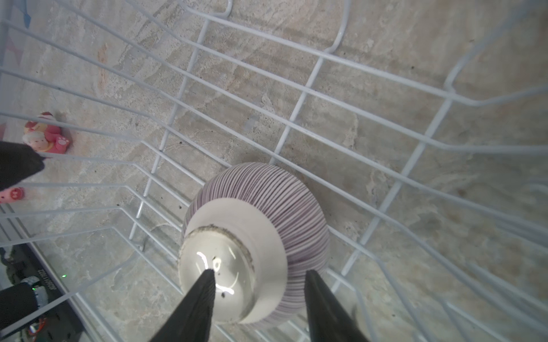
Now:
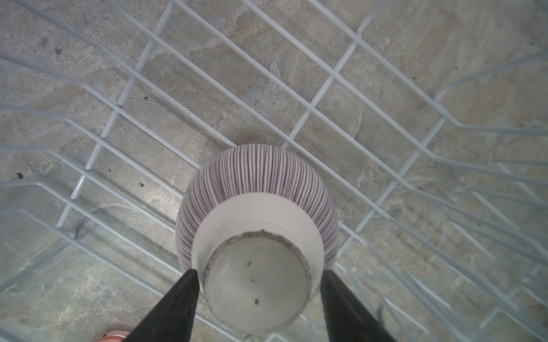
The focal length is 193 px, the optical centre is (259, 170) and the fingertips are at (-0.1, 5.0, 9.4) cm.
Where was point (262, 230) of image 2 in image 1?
[211, 225]
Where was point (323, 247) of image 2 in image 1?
[284, 247]
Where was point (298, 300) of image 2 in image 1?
[246, 294]
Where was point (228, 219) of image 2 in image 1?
[197, 219]
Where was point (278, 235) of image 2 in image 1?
[223, 228]
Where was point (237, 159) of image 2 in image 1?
[219, 176]
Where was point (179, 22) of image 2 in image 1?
[197, 87]
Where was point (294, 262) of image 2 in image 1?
[241, 255]
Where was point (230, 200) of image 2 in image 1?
[203, 206]
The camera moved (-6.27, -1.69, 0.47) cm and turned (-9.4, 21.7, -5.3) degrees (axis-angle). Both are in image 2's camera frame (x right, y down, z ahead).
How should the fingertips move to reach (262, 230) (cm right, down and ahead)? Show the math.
Same point in image 1: (211, 225)
Lens distortion: small
With the camera's turn undone = (211, 225) rotated by (9.4, -21.7, 5.3) degrees = (119, 190)
Shift in x = 119 - 262 = -143 px
Pixels from centre = 119 - 259 = -140 px
Depth = (focal length * move right - pixels from centre * move ahead) / shift = (193 * (-6.27) - (-140) * 0.47) / (-143) = (-1210.11 - (-65.8)) / (-143) = -1144.31 / (-143) = 8.0 cm
Right of the camera ~ 0.1 cm
Down from the camera ~ 2.3 cm
From the fingertips = (right, down, depth) - fingertips = (0.1, 2.3, 8.0) - (-0.1, 5.0, 9.4) = (0.2, -2.7, -1.4) cm
Between the fingers? no
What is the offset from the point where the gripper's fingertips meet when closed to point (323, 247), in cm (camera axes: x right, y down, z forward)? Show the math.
Same point in image 1: (284, 247)
Lens distortion: small
With the camera's turn undone = (284, 247) rotated by (9.4, -21.7, 5.3) degrees = (205, 212)
Shift in x = 205 - 323 = -118 px
Pixels from centre = 205 - 259 = -54 px
Depth = (focal length * move right - pixels from centre * move ahead) / shift = (193 * (-6.27) - (-54) * 0.47) / (-118) = (-1210.11 - (-25.38)) / (-118) = -1184.73 / (-118) = 10.0 cm
Right of the camera ~ 3.4 cm
Down from the camera ~ 3.8 cm
From the fingertips = (right, down, depth) - fingertips = (3.4, 3.8, 10.0) - (-0.1, 5.0, 9.4) = (3.5, -1.2, 0.6) cm
Between the fingers? maybe
